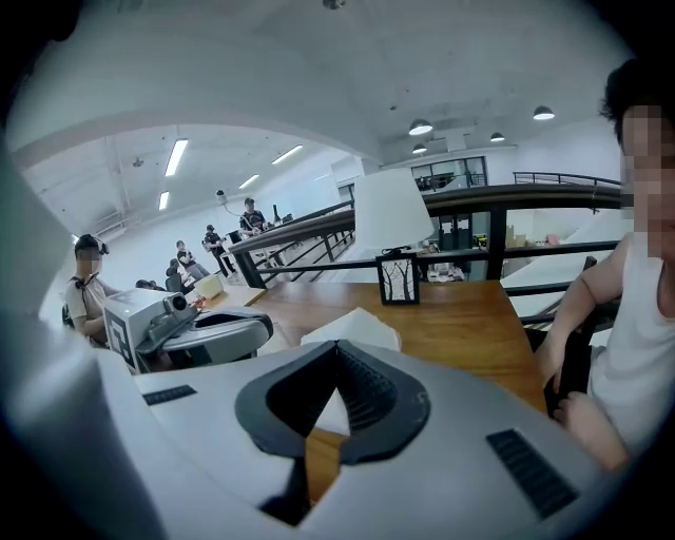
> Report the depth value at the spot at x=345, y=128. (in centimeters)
249 cm.
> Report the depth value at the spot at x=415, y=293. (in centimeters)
41 cm.
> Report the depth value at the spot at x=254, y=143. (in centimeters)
315 cm.
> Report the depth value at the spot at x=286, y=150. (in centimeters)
399 cm.
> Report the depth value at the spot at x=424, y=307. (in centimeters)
40 cm.
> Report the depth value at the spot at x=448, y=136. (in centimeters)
362 cm.
